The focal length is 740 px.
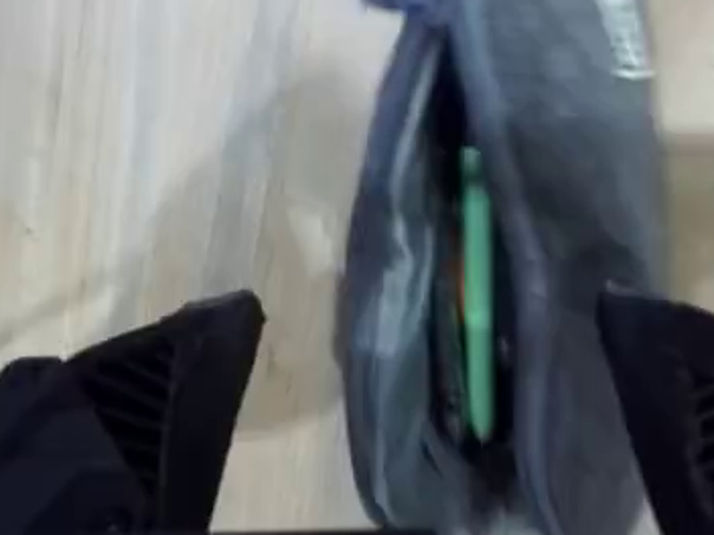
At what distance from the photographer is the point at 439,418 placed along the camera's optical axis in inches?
10.66

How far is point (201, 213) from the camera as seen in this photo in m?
0.339

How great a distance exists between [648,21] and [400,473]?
0.588 ft

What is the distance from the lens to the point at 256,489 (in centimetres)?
36.0

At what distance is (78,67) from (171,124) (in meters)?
0.053

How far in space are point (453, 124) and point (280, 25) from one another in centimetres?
11.2

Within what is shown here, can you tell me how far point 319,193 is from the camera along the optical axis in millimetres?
316

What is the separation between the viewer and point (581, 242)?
0.671 feet

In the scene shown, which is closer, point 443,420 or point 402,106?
point 402,106

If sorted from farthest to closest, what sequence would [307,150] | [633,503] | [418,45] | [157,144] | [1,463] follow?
[157,144]
[307,150]
[633,503]
[418,45]
[1,463]

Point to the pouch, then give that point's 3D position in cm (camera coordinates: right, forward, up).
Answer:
(497, 146), at (3.7, 19.2, 3.2)

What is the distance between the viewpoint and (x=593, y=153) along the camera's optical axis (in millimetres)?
200

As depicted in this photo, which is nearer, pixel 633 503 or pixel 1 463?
pixel 1 463

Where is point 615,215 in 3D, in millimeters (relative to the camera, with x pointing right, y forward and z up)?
(75, 209, 15)

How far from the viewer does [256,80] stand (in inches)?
12.41

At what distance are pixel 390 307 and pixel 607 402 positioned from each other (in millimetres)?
75

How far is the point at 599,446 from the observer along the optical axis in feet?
0.771

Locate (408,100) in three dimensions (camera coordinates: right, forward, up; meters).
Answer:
(0.014, 0.200, 0.045)
